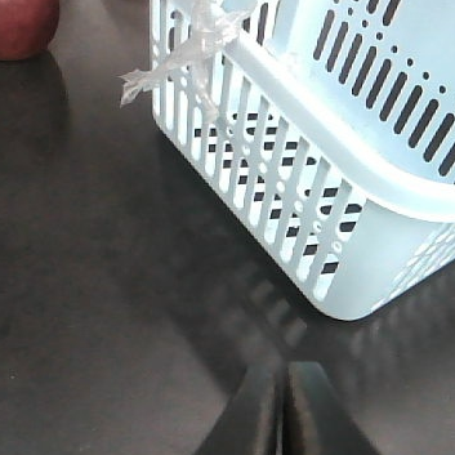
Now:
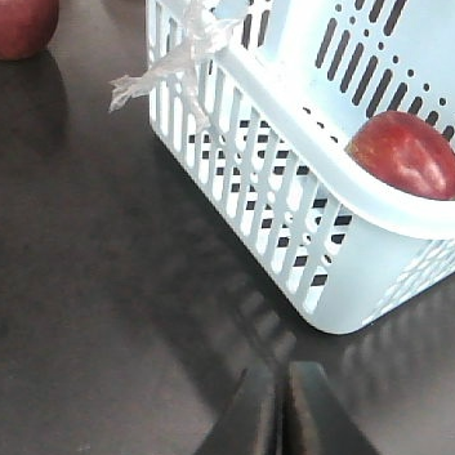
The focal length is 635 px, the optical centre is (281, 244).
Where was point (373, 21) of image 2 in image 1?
[371, 11]
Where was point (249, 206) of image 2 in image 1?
[257, 198]
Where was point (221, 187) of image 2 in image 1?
[227, 180]
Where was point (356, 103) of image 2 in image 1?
[356, 93]
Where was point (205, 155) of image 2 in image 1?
[212, 148]
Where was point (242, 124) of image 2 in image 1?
[250, 116]
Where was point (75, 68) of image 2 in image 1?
[76, 67]
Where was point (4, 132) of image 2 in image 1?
[9, 131]
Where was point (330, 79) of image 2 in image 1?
[329, 70]
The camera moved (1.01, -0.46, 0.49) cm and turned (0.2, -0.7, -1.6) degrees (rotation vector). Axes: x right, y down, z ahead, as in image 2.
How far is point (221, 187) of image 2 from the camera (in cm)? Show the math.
Match in image 1: (227, 180)
Lens distortion: small
Corrected for the turn = (227, 180) rotated by (-0.2, 0.7, 1.6) degrees = (237, 181)
Shift in x = 237 − 221 = 16 px
Pixels from centre = 237 − 281 = -44 px
Depth = (focal length × move right − pixels from centre × move ahead) / shift = (635 × 1.01 − (-44) × 0.49) / 16 = (641.35 − (-21.56)) / 16 = 662.91 / 16 = 41.4 cm
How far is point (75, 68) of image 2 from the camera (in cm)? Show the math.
Match in image 1: (76, 67)
Lens distortion: small
Corrected for the turn = (76, 67) rotated by (-0.2, 0.7, 1.6) degrees = (90, 65)
Shift in x = 90 − 75 = 15 px
Pixels from centre = 90 − 281 = -191 px
Depth = (focal length × move right − pixels from centre × move ahead) / shift = (635 × 1.01 − (-191) × 0.49) / 15 = (641.35 − (-93.59)) / 15 = 734.94 / 15 = 49.0 cm
